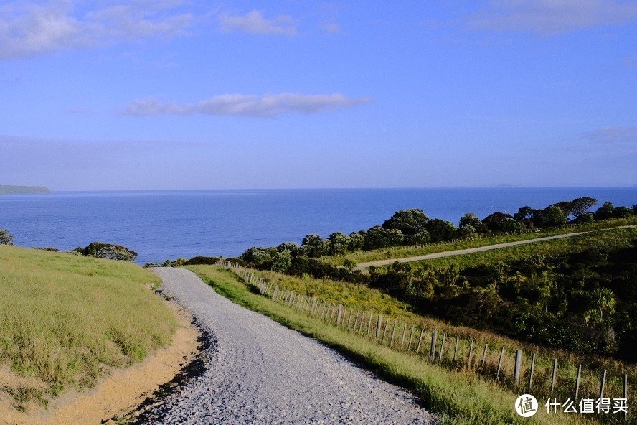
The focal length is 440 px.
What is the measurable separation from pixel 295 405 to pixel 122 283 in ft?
65.5

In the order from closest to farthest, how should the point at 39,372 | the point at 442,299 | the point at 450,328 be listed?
the point at 39,372
the point at 450,328
the point at 442,299

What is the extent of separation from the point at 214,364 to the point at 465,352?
11.9 meters

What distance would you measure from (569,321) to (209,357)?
101 feet

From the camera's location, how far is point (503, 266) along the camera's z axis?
171 feet

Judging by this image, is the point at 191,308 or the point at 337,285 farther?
the point at 337,285

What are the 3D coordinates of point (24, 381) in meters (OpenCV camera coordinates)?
(-6.19, 3.56, 9.30)

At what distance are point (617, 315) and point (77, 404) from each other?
133 feet

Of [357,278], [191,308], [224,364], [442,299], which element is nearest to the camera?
[224,364]

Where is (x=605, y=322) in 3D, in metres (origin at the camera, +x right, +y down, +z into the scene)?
(22.48, 8.64, 34.59)

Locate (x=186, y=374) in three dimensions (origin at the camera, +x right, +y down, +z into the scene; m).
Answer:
(-3.78, 4.64, 12.66)

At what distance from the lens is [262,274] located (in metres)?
43.8

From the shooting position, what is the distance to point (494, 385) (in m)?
11.9

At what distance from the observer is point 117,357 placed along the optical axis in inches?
480

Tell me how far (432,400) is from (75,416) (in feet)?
25.1

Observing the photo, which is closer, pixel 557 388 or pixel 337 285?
pixel 557 388

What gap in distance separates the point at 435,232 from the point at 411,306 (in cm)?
4139

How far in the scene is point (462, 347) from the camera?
73.7 ft

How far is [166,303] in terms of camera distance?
83.2 feet

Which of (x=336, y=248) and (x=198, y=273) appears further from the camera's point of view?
(x=336, y=248)

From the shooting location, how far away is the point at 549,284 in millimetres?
44656

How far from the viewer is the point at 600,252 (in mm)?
54656

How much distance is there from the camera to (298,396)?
33.8ft
